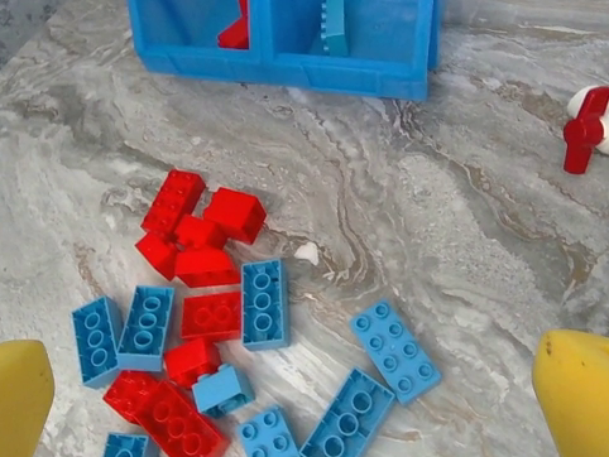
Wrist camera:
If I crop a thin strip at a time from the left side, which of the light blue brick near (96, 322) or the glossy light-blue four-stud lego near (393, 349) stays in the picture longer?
the glossy light-blue four-stud lego
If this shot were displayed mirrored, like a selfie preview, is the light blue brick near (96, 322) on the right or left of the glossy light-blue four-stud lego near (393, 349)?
right
